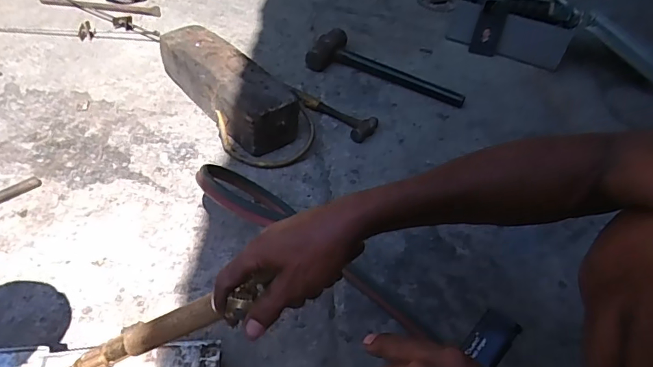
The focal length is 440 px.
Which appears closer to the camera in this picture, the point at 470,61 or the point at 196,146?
the point at 196,146

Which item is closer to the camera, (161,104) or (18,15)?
(161,104)

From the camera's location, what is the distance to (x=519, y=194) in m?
0.386

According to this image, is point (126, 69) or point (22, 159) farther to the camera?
point (126, 69)

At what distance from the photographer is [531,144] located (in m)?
0.398

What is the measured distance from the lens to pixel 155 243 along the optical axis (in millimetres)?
774

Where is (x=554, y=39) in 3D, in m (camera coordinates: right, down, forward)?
(0.660, -0.417, 1.273)

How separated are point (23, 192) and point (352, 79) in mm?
796

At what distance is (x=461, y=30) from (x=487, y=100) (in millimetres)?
317

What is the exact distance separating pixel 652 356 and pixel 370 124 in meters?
0.751

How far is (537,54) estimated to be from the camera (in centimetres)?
129.4

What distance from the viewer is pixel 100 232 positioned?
2.559 feet

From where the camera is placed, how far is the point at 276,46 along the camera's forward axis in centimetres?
127.6

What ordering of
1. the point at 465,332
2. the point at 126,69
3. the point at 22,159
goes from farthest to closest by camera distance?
the point at 126,69
the point at 22,159
the point at 465,332

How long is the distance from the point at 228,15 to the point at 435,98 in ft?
2.323

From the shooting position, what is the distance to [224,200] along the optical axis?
2.047 feet

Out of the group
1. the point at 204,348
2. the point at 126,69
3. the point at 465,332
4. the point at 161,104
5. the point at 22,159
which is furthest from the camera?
the point at 126,69

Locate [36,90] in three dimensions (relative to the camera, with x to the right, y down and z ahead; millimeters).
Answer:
(-688, -221, 1040)

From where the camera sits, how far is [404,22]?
146.7 centimetres

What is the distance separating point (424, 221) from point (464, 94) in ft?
2.804

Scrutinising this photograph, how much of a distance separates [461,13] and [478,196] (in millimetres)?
1133

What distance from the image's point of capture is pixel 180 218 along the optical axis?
0.817m

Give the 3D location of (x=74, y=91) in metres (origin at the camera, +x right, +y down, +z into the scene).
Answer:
(-0.610, -0.224, 1.064)
